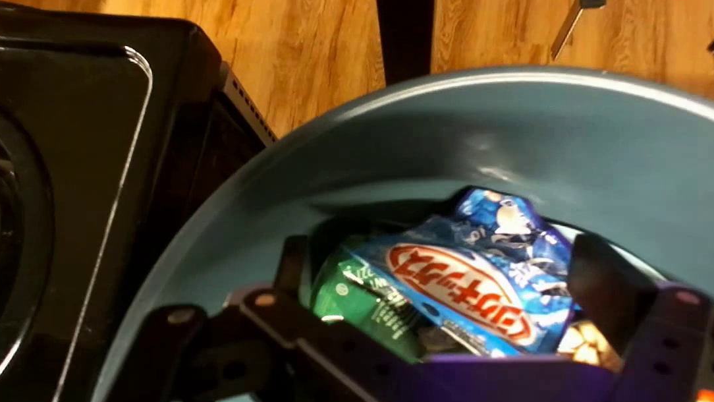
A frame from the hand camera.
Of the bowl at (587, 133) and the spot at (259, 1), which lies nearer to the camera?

the bowl at (587, 133)

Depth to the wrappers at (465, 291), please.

approximately 20.3 centimetres

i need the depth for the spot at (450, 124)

approximately 20.8 centimetres

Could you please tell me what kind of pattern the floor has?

Wood grain

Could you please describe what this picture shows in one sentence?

A dark gripper reaches into a round grey-blue container holding a blue packet with a red and white Japanese logo and a green packet, with a glossy black appliance to the left and a wood-look floor behind.

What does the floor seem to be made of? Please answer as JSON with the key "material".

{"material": "wood or wood-look laminate"}

